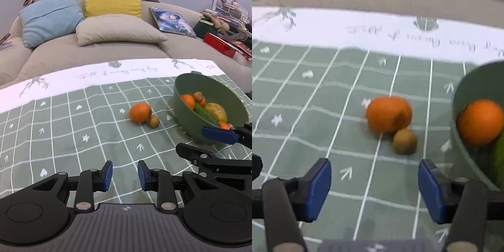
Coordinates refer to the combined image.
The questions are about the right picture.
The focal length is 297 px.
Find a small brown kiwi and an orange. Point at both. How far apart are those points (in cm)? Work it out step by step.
Small brown kiwi: at (405, 140), depth: about 27.8 cm
Orange: at (388, 114), depth: about 28.4 cm
Offset across the image: about 3.0 cm
Depth offset = 28.4 - 27.8 = 0.6 cm
Straight-line distance = sqrt(offset across the image^2 + depth offset^2) = sqrt(3.0^2 + 0.6^2) = 3.1 cm
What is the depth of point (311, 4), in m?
0.606
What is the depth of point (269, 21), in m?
0.533
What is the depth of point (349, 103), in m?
0.343
